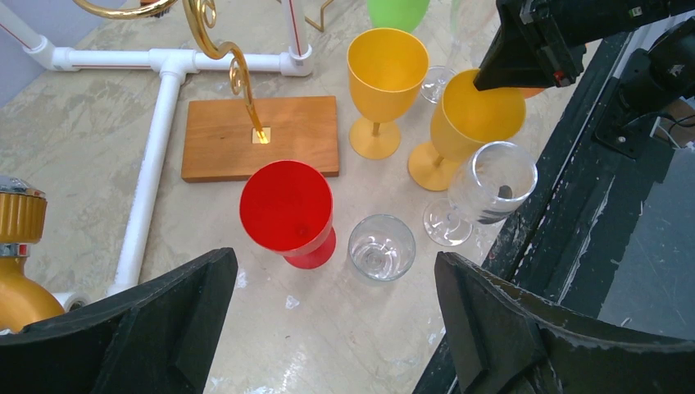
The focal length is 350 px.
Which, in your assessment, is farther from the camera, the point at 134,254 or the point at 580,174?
the point at 580,174

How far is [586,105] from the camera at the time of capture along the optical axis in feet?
1.783

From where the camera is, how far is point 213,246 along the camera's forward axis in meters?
0.457

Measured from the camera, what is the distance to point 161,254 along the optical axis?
0.452 m

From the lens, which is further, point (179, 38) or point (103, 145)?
point (179, 38)

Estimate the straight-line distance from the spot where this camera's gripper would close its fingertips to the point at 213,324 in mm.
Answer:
52

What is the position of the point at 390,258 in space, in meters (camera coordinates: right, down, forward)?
(0.038, 0.060, 0.360)

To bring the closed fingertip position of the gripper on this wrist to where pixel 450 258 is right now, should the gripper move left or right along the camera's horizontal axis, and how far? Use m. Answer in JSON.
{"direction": "right", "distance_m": 0.043}

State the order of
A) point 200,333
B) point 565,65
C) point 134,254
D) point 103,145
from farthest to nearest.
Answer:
point 103,145 > point 134,254 > point 565,65 > point 200,333

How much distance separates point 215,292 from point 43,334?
64 millimetres

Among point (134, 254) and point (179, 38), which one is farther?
point (179, 38)

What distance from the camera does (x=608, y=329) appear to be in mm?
70

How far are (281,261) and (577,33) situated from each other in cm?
38.2

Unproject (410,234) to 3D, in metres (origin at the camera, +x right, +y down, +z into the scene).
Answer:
(0.057, 0.034, 0.352)

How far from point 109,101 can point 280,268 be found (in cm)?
36.6

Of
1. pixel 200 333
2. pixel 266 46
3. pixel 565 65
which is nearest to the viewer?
pixel 200 333

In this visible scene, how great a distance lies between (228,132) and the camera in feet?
1.604

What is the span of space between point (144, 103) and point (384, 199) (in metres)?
0.384

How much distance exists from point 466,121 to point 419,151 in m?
0.120

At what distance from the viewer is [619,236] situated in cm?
47.0

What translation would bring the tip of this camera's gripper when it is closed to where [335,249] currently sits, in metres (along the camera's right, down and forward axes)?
(-0.015, 0.040, 0.313)

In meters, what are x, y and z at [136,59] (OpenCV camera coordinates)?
(-0.321, -0.208, 0.517)

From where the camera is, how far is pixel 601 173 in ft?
1.648

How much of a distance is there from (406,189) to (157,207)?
339 mm

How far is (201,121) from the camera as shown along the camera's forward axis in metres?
0.493

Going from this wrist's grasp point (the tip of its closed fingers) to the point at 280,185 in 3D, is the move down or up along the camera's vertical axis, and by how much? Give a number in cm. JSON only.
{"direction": "up", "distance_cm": 3.8}

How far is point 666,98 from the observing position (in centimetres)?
47.7
